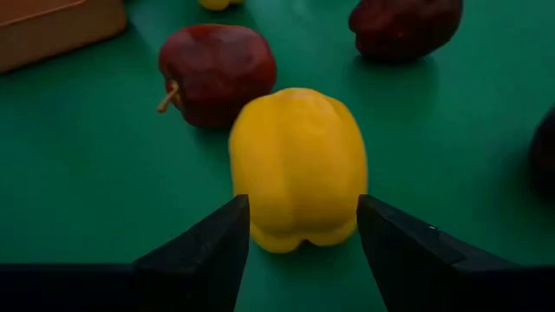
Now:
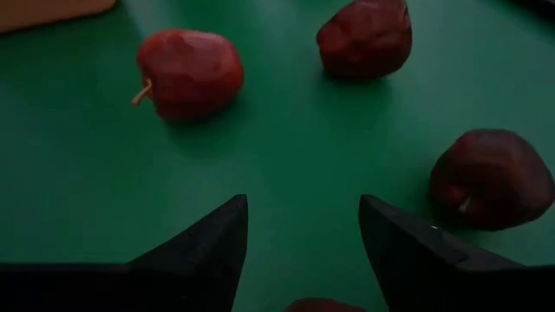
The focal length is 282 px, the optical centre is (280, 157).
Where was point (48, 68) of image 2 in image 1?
[67, 91]
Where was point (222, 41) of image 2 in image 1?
[251, 32]
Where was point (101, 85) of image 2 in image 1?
[121, 101]
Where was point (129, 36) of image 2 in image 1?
[146, 51]
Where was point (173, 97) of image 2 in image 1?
[203, 96]
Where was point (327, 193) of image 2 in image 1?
[395, 187]
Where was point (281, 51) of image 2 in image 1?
[308, 44]
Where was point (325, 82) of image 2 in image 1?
[364, 69]
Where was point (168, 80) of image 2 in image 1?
[197, 76]
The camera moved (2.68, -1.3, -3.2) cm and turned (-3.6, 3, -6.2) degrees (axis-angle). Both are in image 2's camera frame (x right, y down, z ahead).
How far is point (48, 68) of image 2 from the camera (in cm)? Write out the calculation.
Same point in image 1: (67, 91)
Lens distortion: small
With the camera's turn undone = (67, 91) rotated by (3.6, -3, 6.2) degrees = (48, 44)
Disparity in y = 44 - 68 = -24 px
Pixels from centre = 44 - 157 = -113 px
Depth = (focal length * move down - pixels from centre * move ahead) / disparity = (282 * (-1.3) - (-113) * (-3.2)) / (-24) = (-366.6 - 361.6) / (-24) = -728.2 / (-24) = 30.3 cm
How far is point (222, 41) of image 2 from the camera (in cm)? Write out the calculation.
Same point in image 1: (251, 32)
Lens distortion: small
With the camera's turn undone = (251, 32) rotated by (3.6, -3, 6.2) degrees = (250, 6)
Disparity in y = 6 - 41 = -35 px
Pixels from centre = 6 - 157 = -151 px
Depth = (focal length * move down - pixels from centre * move ahead) / disparity = (282 * (-1.3) - (-151) * (-3.2)) / (-35) = (-366.6 - 483.2) / (-35) = -849.8 / (-35) = 24.3 cm
